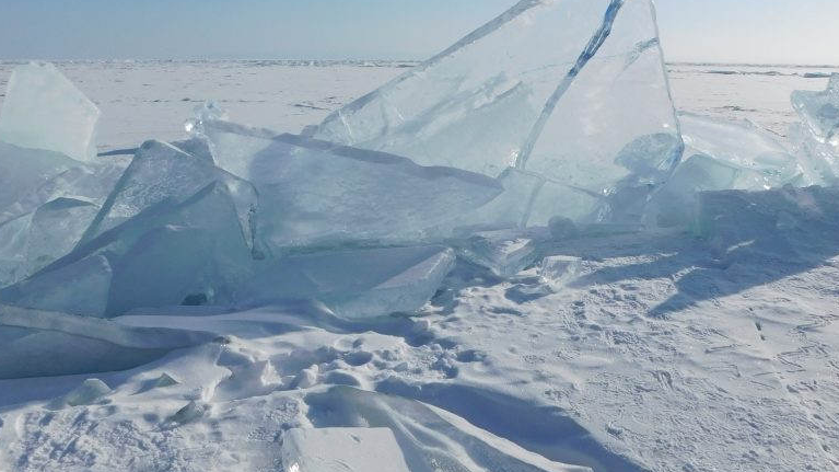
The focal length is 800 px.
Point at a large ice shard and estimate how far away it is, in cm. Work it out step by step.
Pixel: (539, 102)
Endpoints: (323, 138), (667, 81)
Size in pixels = √((667 - 323)² + (138 - 81)²) = 349 px
True size ≈ 156.1 cm
Distance = focal length × true size / size in pixels = 800 × 156.1 / 349 = 357.8 cm
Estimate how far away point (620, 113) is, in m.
3.555
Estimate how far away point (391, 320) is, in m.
2.662
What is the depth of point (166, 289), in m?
2.723
